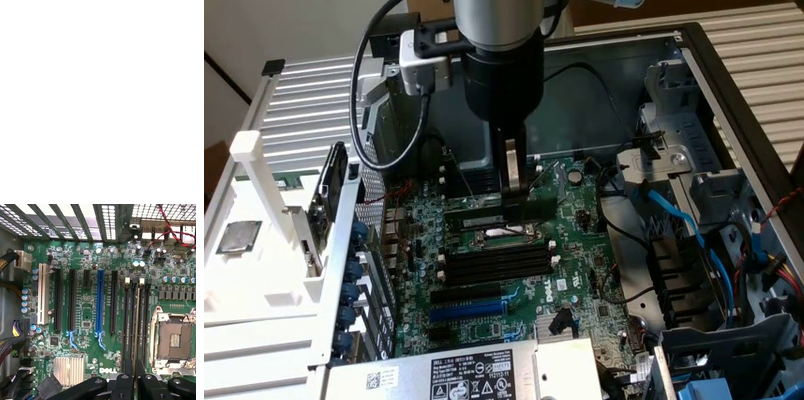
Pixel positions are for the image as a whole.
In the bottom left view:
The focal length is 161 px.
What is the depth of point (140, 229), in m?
0.23
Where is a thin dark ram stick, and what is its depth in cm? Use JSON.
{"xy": [136, 326], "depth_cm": 24.1}
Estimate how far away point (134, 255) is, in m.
0.24
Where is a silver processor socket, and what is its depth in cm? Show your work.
Position in the image: (174, 338)
Opposite edges: (173, 373), (176, 313)
Span in the image = √((176 − 173)² + (373 − 313)²) = 60 px
True span ≈ 8.9 cm
Distance from the camera = focal length × true span ÷ span in the image = 161 × 8.9 ÷ 60 = 23.9 cm
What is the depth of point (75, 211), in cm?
16.0
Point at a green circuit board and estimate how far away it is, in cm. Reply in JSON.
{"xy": [85, 253], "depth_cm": 23.9}
